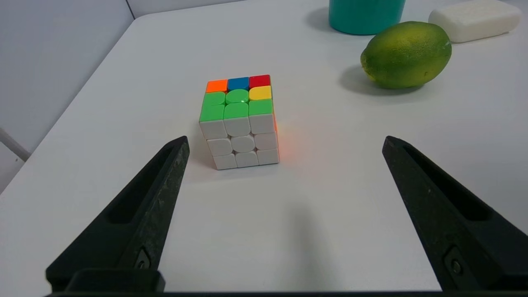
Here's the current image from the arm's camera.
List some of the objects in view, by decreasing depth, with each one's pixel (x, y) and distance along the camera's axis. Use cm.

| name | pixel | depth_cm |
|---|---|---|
| teal cup | [365, 17] | 35.7 |
| white soap bar | [473, 20] | 31.2 |
| rubik's cube | [237, 123] | 19.3 |

